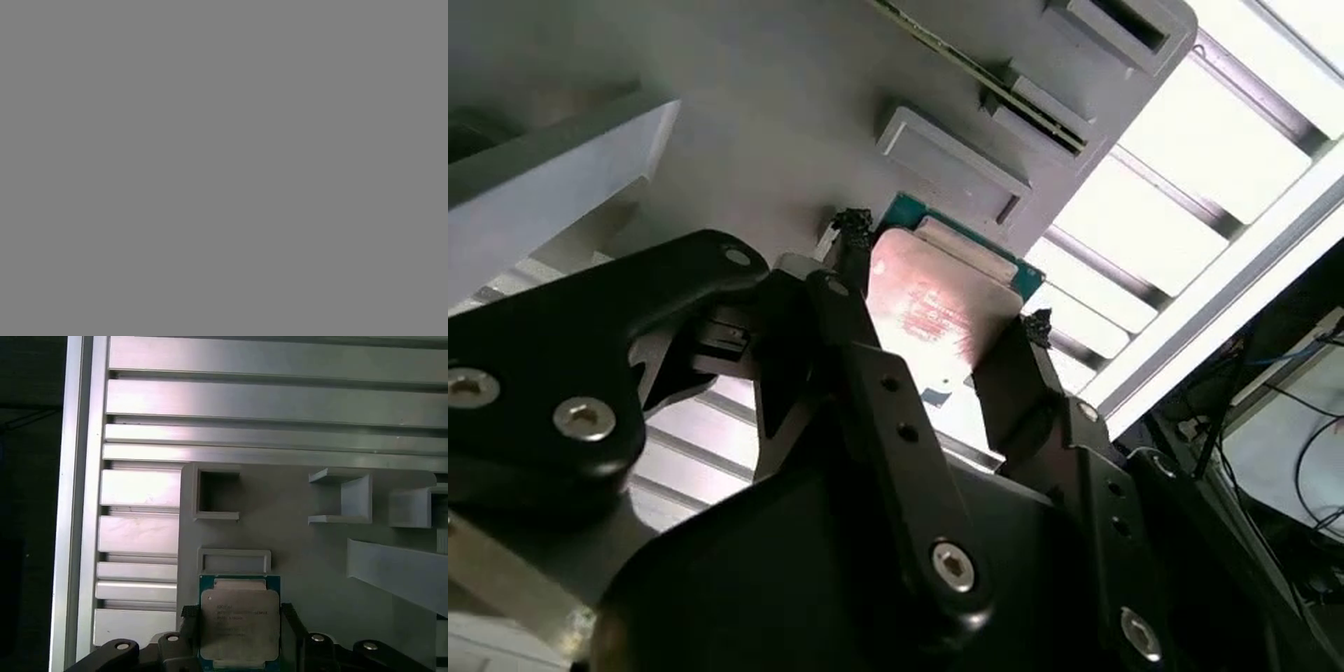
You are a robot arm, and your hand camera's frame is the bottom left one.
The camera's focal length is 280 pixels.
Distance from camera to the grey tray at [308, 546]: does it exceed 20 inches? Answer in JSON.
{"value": false}

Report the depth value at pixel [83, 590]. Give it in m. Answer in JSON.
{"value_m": 0.236}

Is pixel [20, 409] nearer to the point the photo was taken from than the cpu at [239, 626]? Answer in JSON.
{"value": false}

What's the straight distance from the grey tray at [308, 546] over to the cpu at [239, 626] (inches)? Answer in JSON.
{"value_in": 4.3}

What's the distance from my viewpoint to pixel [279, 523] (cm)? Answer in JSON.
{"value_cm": 23.2}

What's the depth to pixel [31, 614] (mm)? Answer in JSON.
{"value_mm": 1063}

